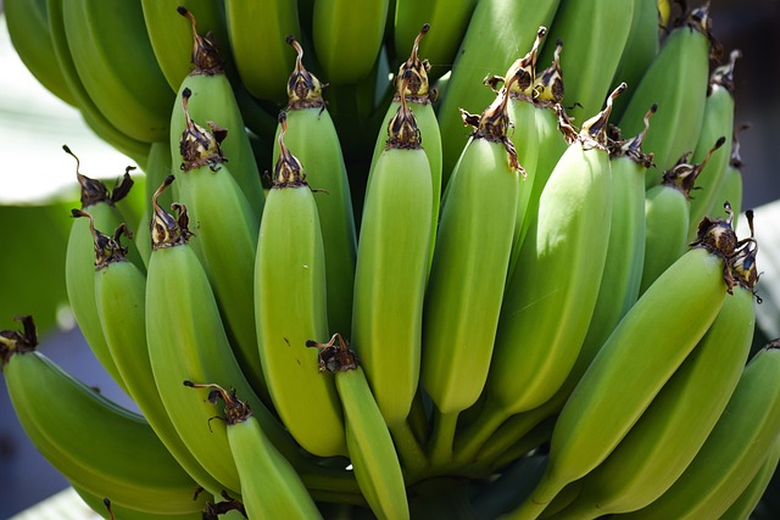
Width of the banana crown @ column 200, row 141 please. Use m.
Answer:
0.023 m
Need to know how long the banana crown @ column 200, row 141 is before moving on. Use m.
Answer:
0.040 m
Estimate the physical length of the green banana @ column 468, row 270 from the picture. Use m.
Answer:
0.170 m
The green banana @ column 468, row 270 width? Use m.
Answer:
0.032 m
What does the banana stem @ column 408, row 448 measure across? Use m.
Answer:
0.011 m
